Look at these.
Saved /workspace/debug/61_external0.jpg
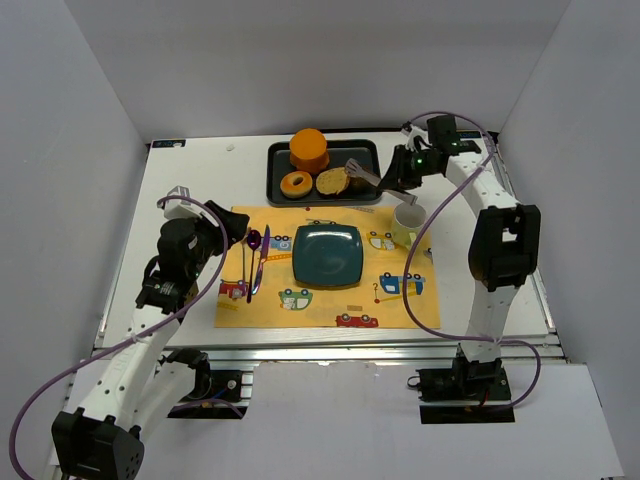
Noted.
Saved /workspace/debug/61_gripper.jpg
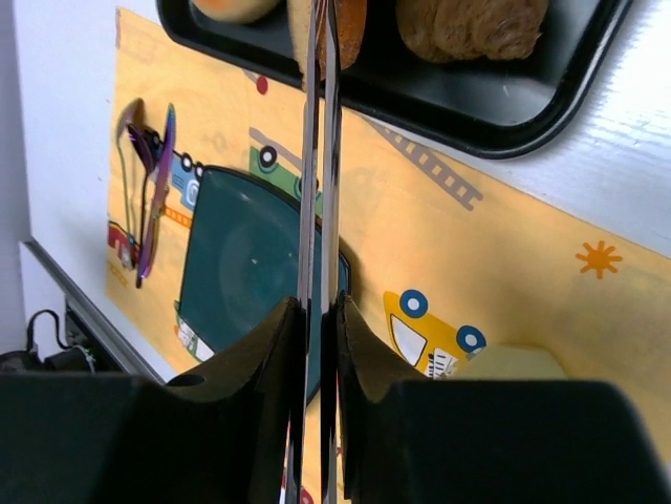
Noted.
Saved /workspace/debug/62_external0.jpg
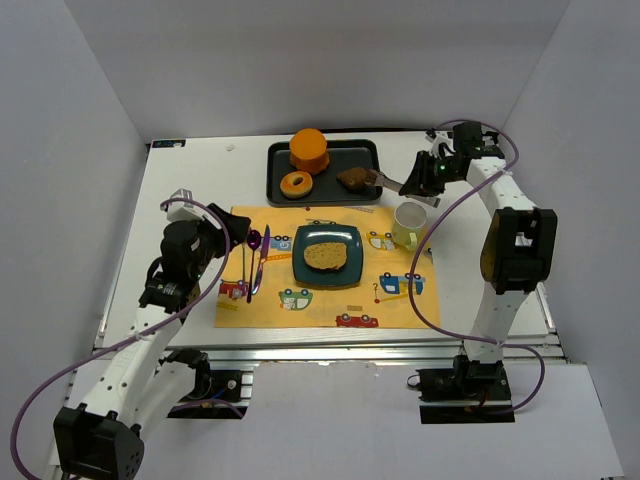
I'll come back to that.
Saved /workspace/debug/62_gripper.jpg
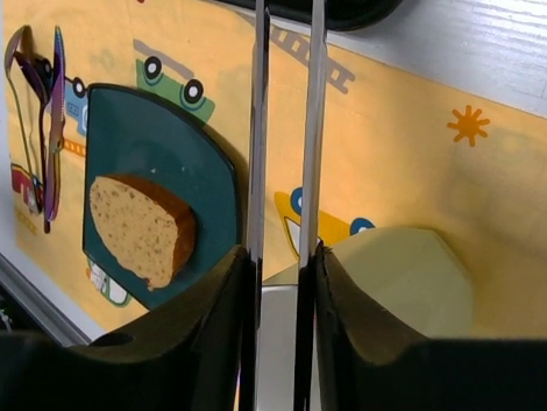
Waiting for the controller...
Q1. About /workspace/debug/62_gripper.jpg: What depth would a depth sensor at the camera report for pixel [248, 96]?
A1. 11.8 in

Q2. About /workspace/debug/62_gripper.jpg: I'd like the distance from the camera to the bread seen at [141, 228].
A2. 14.2 in

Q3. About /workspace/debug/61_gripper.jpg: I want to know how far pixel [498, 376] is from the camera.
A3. 7.7 in

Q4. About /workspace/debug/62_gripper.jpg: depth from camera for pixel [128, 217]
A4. 14.5 in

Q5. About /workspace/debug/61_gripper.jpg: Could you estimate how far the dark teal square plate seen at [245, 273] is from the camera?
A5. 14.4 in

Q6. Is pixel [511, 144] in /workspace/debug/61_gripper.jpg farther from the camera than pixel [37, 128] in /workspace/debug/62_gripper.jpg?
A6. no

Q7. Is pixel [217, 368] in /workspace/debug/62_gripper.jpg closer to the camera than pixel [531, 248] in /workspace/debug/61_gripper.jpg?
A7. yes

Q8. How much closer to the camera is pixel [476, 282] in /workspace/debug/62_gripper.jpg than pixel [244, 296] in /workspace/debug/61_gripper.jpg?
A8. 5.4 in

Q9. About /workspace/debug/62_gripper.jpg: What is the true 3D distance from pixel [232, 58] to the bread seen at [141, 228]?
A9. 5.9 in

